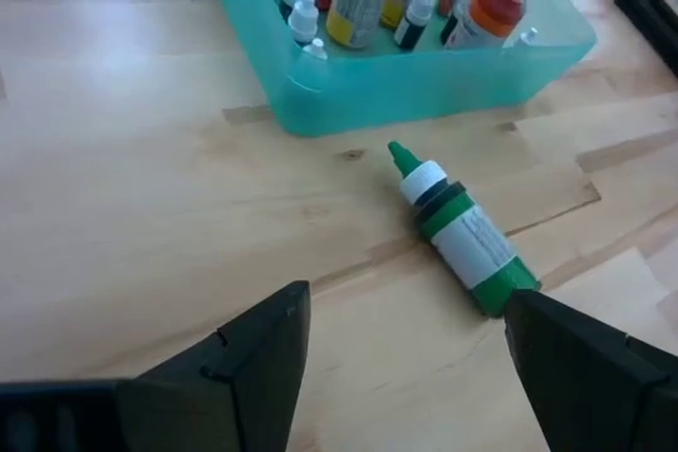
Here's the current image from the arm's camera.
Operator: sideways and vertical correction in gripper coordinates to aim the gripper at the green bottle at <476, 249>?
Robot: Right: 44 mm and down: 30 mm
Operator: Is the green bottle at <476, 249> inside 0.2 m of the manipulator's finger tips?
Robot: Yes
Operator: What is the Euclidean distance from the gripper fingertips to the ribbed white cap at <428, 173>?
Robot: About 135 mm
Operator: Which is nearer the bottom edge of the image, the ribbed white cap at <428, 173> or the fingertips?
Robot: The fingertips
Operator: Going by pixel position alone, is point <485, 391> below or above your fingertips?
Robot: Below
